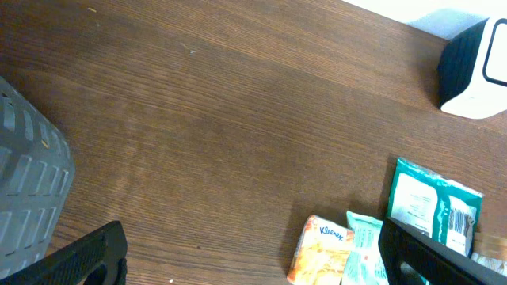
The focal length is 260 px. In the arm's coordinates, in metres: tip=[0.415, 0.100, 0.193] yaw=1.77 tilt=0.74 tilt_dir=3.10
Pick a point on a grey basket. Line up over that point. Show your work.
Grey basket: pixel (37, 167)
Where the gripper would land: (213, 218)
Error right in the picture ~ -0.136 m
Error up in the picture ~ 0.038 m
Picture right, in the arm's axes = (cos(yaw), sin(yaw)) = (cos(1.77), sin(1.77)) = (-0.198, 0.980)
Picture up, in the arm's axes = (-sin(yaw), cos(yaw)) = (-0.980, -0.198)
Move = error right * picture right + error up * picture up = -0.136 * (-0.198, 0.980) + 0.038 * (-0.980, -0.198) = (-0.010, -0.141) m
New position = tip + move = (0.415, 0.100) + (-0.010, -0.141) = (0.405, -0.041) m
Length of the move = sqrt((-0.010)**2 + (-0.141)**2) = 0.141 m
Lined up to begin with (within 0.02 m)? 0.141 >= 0.02, so no
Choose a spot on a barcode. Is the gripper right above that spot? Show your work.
Barcode: pixel (460, 220)
Where the gripper would land: (213, 218)
Error right in the picture ~ 0.328 m
Error up in the picture ~ -0.003 m
Picture right, in the arm's axes = (cos(yaw), sin(yaw)) = (cos(1.77), sin(1.77)) = (-0.198, 0.980)
Picture up, in the arm's axes = (-sin(yaw), cos(yaw)) = (-0.980, -0.198)
Move = error right * picture right + error up * picture up = 0.328 * (-0.198, 0.980) + (-0.003) * (-0.980, -0.198) = (-0.062, 0.322) m
New position = tip + move = (0.415, 0.100) + (-0.062, 0.322) = (0.353, 0.422) m
Length of the move = sqrt((-0.062)**2 + 0.322**2) = 0.328 m
Lined up (within 0.02 m)? 0.328 >= 0.02, so no
